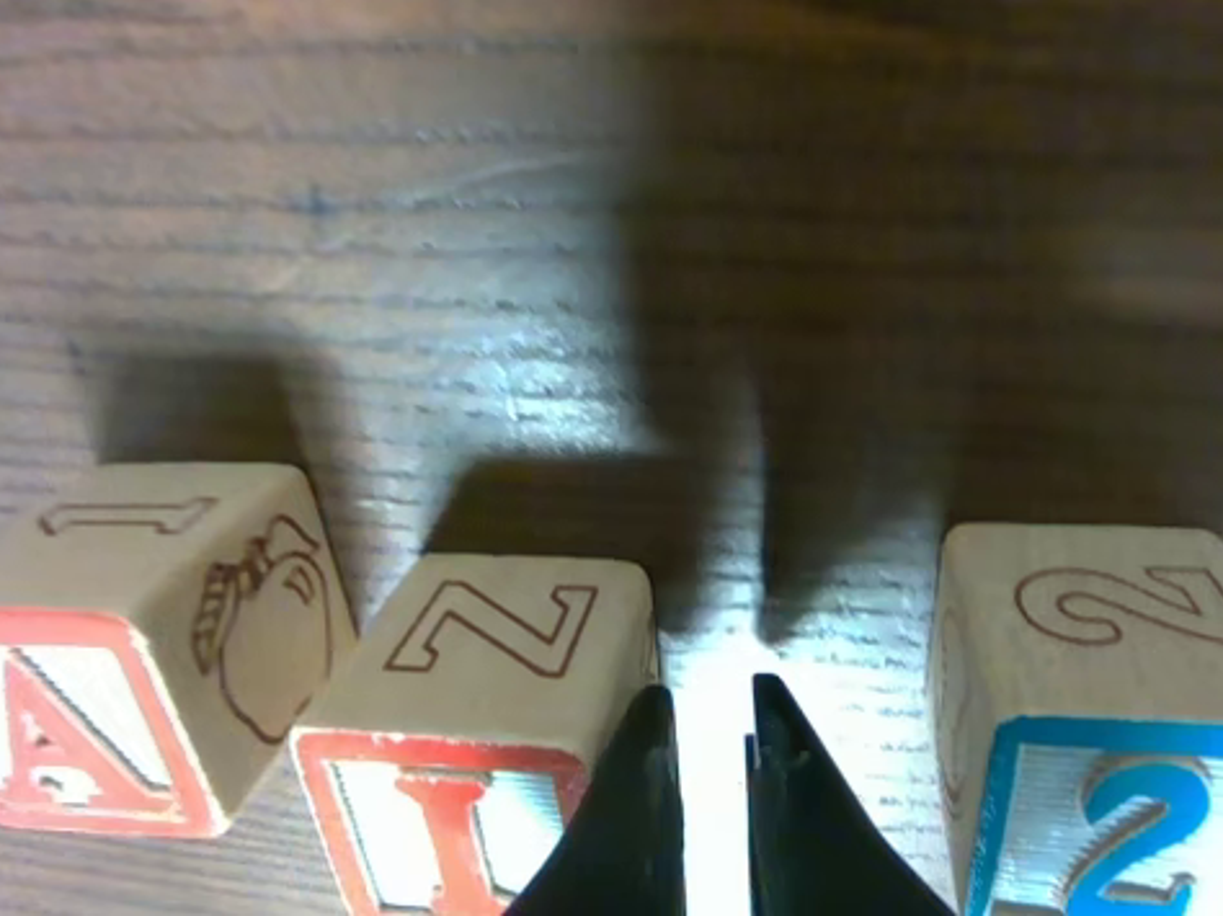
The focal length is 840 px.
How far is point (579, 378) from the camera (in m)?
0.091
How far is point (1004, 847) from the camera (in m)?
0.074
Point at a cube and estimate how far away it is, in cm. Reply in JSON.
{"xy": [447, 744], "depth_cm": 7.7}
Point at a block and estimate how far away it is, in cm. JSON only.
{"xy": [114, 654], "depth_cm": 7.7}
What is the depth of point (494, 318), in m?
0.090
